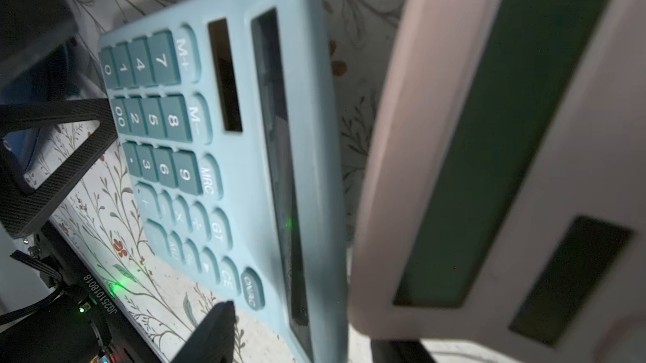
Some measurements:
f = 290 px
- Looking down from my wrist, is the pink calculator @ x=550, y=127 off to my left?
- Nope.
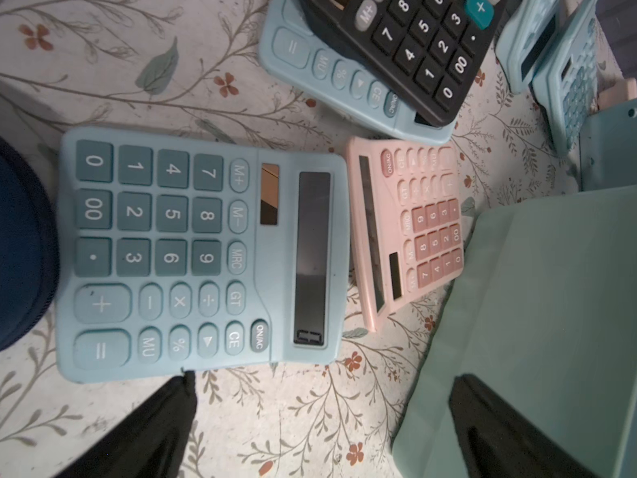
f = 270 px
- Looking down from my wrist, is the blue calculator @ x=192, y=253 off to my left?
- Yep.
